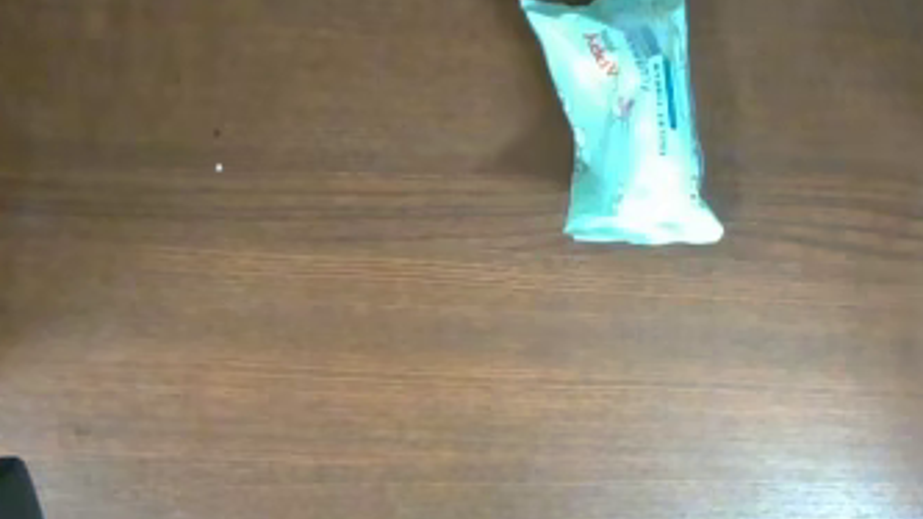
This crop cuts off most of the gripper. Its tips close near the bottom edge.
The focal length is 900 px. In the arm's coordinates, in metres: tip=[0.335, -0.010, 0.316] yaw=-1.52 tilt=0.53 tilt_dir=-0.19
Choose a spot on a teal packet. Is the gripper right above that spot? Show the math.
Teal packet: pixel (616, 40)
Going straight down, the gripper lands at: (397, 296)
Offset right in the picture ≈ 0.093 m
Offset up in the picture ≈ 0.115 m
Picture right, in the arm's axes = (cos(yaw), sin(yaw)) = (cos(-1.52), sin(-1.52)) = (0.051, -0.999)
Picture up, in the arm's axes = (-sin(yaw), cos(yaw)) = (0.999, 0.051)
Move = offset right * picture right + offset up * picture up = 0.093 * (0.051, -0.999) + 0.115 * (0.999, 0.051) = (0.120, -0.087) m
Target = tip + move = (0.335, -0.010) + (0.120, -0.087) = (0.455, -0.097) m
Distance to move = sqrt(0.120^2 + (-0.087)^2) = 0.148 m
Lined up (within 0.02 m)? 0.148 >= 0.02, so no
